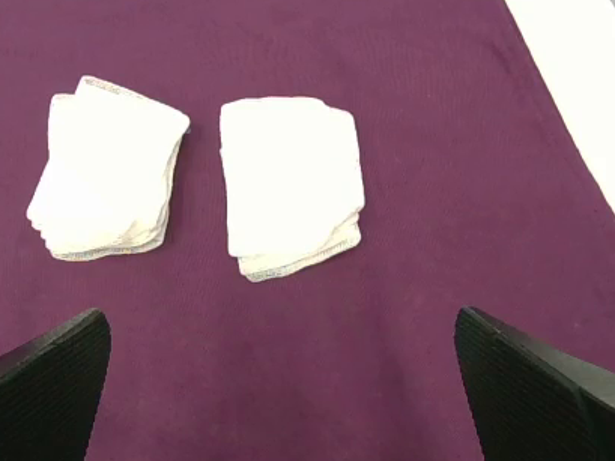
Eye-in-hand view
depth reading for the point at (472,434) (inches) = 7.8
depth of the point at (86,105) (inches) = 9.4
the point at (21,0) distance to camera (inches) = 11.6
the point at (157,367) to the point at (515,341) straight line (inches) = 5.3
